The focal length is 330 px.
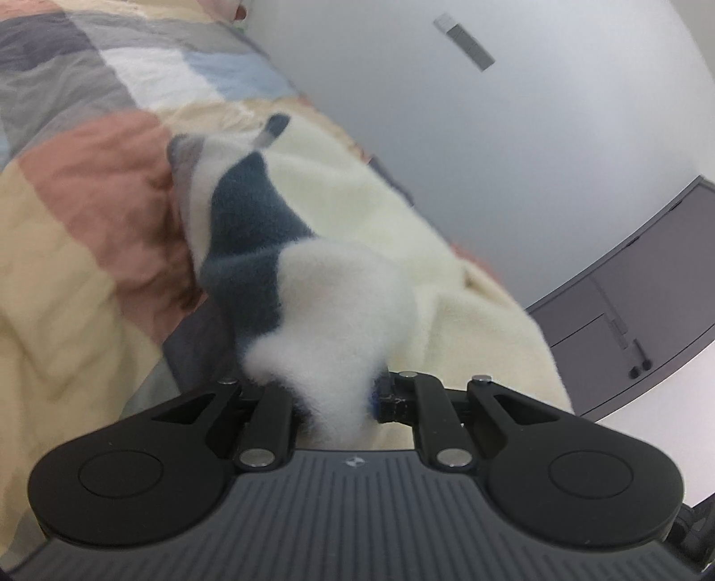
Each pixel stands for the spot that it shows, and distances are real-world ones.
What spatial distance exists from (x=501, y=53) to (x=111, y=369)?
1.809 m

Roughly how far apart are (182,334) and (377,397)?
18.0 centimetres

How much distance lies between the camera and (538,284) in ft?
5.891

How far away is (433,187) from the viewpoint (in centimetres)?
167.6

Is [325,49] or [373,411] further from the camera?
[325,49]

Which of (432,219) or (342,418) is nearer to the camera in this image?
(342,418)

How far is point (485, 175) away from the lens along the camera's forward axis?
62.17 inches

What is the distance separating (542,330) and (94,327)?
192.2 cm

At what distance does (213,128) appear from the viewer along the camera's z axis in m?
0.393

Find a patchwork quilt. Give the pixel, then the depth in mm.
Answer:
[90, 192], 198 mm

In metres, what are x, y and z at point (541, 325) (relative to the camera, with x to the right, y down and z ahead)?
(1.031, 0.252, 1.682)

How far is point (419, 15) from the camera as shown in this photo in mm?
1240

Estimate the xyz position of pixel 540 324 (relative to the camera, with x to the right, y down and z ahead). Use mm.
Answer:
(1036, 247, 1695)

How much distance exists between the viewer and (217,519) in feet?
0.135

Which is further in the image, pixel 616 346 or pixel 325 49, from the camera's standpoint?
pixel 325 49

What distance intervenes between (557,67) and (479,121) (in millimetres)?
547

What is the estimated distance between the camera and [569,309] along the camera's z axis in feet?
5.180

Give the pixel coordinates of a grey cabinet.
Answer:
(647, 286)

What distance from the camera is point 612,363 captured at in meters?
1.119
